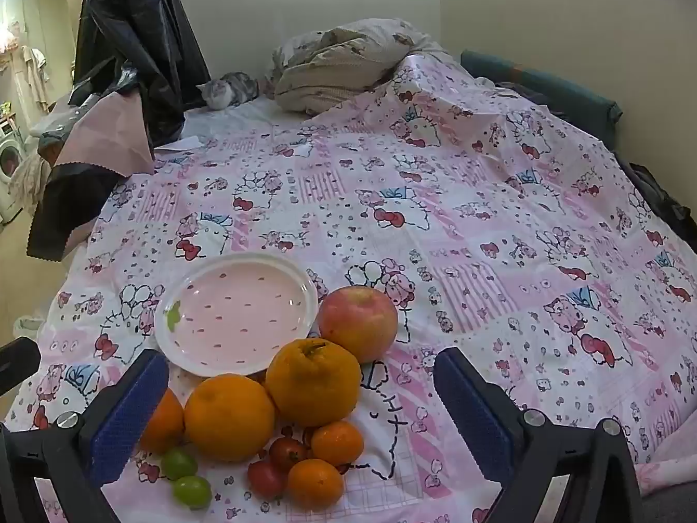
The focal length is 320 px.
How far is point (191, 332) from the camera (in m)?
0.373
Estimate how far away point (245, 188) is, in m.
0.634
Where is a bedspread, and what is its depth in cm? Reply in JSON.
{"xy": [509, 241], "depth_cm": 41.8}
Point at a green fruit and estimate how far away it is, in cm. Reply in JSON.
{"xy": [191, 490], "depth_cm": 20.3}
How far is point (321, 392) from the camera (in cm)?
23.8
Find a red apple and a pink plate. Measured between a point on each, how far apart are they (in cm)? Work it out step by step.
Red apple: pixel (359, 318), depth ≈ 29.7 cm
Pink plate: pixel (243, 304), depth ≈ 40.8 cm
Difference in the image plane ≈ 13.0 cm
Depth difference = 40.8 - 29.7 = 11.1 cm
Straight-line distance = √(difference in the image plane² + depth difference²) = √(13.0² + 11.1²) = 17.1 cm
